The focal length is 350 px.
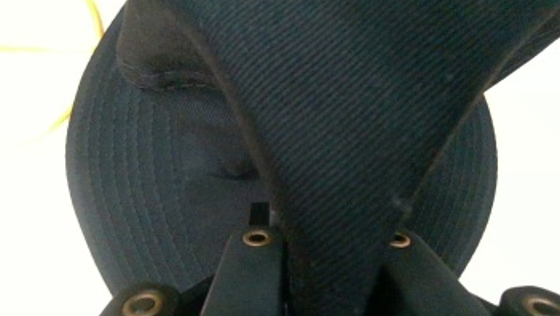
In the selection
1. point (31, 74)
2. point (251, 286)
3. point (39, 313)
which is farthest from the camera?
point (31, 74)

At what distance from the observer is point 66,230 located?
0.228 m

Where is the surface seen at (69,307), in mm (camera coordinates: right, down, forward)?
(-137, 97, 218)

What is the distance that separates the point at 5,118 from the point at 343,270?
277 millimetres

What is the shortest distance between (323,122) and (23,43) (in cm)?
28.9

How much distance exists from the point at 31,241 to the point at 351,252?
243 millimetres

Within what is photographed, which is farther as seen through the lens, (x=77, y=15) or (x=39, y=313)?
(x=77, y=15)

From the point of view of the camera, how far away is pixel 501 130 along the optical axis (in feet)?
0.891

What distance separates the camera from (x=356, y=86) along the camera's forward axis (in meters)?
0.064

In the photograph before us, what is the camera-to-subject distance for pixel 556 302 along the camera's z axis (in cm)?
5.9

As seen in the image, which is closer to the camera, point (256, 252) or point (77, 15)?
point (256, 252)

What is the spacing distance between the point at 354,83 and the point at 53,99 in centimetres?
25.8

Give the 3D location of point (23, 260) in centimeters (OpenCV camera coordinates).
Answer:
(-17.0, 6.8, 22.2)

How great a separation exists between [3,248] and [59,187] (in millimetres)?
52

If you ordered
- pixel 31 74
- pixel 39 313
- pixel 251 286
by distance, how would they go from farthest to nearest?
pixel 31 74 > pixel 39 313 > pixel 251 286

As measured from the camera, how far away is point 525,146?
0.885 ft

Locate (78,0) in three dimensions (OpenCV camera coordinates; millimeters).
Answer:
(-157, -123, 269)

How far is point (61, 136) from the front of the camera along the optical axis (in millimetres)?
242

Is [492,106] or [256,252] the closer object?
[256,252]

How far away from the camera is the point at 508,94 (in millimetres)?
280

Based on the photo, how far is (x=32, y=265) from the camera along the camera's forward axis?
22.1 cm

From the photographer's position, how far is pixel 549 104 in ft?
0.923

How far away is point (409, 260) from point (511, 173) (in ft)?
0.796
